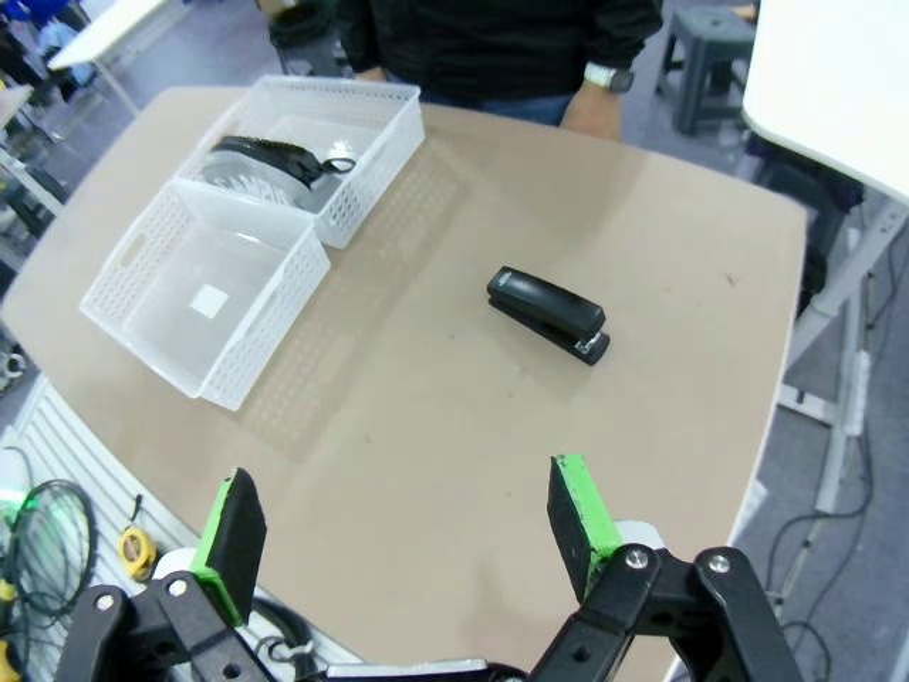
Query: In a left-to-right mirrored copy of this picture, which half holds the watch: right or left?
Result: Left
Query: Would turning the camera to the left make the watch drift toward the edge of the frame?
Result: Yes
